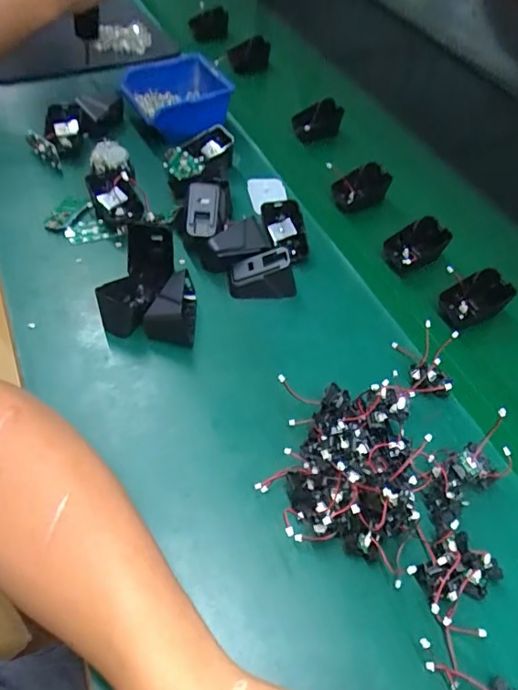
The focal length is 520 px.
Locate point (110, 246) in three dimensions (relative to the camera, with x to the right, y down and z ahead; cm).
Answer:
(-16.1, -10.6, 55.8)

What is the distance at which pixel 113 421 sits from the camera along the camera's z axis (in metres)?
0.434

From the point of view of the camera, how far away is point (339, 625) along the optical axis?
346 millimetres

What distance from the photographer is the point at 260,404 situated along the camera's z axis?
1.473 ft

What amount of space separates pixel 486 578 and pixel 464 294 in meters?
0.276

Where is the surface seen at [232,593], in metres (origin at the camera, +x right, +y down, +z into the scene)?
(-0.018, 0.172, 0.357)

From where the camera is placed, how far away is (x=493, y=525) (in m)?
0.387

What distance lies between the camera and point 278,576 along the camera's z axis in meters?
0.367

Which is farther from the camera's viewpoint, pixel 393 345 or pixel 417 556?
pixel 393 345

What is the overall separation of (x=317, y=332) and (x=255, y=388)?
3.62 inches

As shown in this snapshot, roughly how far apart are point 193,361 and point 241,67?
0.540 m

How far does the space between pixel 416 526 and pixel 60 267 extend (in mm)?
410

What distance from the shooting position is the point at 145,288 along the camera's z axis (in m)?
0.511

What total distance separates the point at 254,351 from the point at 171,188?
0.245 metres

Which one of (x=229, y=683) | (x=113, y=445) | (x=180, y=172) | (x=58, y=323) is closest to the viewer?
(x=229, y=683)

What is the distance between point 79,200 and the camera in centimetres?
57.5

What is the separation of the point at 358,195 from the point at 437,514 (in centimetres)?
38.8

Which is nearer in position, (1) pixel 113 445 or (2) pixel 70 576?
(2) pixel 70 576

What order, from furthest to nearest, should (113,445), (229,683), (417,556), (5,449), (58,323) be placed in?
(58,323), (113,445), (417,556), (5,449), (229,683)

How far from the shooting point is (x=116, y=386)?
1.477 ft

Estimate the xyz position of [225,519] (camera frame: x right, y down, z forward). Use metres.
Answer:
(-0.025, 0.133, 0.393)

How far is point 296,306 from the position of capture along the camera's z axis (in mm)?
524

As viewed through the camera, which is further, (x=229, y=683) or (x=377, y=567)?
(x=377, y=567)
